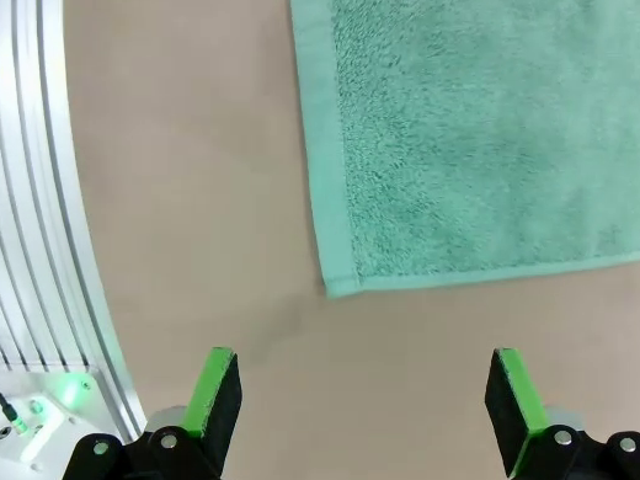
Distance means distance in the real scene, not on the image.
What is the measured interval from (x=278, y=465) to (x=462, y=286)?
0.554 feet

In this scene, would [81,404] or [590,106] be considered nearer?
[590,106]

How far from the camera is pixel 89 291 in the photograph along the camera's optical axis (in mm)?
381

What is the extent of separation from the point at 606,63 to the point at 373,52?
12.6 cm

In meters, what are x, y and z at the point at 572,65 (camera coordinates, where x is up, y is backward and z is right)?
(0.090, -0.190, 0.127)

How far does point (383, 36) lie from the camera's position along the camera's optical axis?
0.19 meters

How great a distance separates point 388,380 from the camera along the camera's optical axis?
0.25 meters

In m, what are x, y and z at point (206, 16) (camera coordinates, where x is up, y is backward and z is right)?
(0.102, -0.183, -0.053)

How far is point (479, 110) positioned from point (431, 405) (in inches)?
6.87

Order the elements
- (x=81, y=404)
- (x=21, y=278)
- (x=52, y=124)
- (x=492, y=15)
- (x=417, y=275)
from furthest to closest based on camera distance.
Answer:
(x=81, y=404), (x=21, y=278), (x=52, y=124), (x=417, y=275), (x=492, y=15)

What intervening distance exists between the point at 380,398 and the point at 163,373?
0.427 feet

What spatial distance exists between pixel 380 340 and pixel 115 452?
173 mm

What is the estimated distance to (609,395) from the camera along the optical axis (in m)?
0.26

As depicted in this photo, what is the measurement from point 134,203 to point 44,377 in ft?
1.08

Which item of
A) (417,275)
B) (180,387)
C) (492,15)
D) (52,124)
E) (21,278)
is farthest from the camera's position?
(21,278)

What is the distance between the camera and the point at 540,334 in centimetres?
24.1

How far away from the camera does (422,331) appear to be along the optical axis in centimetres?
23.8

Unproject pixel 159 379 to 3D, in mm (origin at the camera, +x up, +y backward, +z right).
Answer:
(-83, -247, -97)

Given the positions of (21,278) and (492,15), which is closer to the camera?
(492,15)

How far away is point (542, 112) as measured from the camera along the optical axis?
0.651ft

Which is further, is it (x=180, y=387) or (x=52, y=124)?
(x=52, y=124)

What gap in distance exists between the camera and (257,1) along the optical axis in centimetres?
18.1

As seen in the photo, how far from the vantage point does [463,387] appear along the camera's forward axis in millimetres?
252
